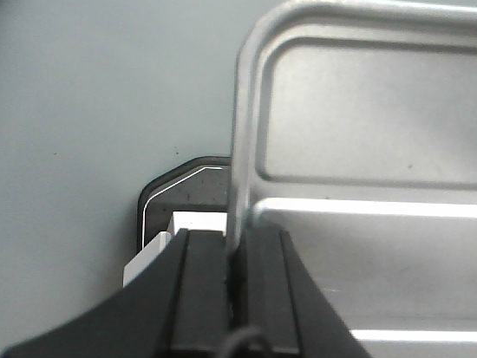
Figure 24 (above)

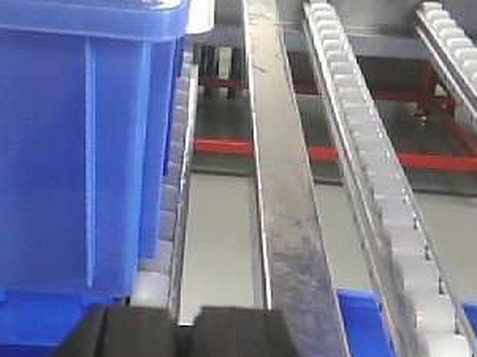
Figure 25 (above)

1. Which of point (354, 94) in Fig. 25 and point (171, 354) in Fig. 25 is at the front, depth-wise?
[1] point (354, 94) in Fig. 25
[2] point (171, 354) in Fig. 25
2
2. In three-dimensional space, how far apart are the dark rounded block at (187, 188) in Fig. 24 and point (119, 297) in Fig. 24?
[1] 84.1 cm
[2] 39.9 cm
1
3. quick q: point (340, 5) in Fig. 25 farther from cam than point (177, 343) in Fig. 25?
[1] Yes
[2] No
1
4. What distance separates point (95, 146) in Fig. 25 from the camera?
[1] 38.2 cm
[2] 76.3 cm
1
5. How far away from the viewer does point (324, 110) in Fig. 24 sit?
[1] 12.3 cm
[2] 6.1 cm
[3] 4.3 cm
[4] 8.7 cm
1
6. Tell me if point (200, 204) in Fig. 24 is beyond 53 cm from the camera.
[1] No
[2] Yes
2
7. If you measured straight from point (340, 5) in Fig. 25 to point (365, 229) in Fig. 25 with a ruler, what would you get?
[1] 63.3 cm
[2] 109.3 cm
1
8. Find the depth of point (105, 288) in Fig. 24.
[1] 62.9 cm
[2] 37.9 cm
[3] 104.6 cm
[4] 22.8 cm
3
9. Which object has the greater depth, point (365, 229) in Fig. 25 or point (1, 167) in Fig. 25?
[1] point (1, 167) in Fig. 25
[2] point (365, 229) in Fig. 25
2
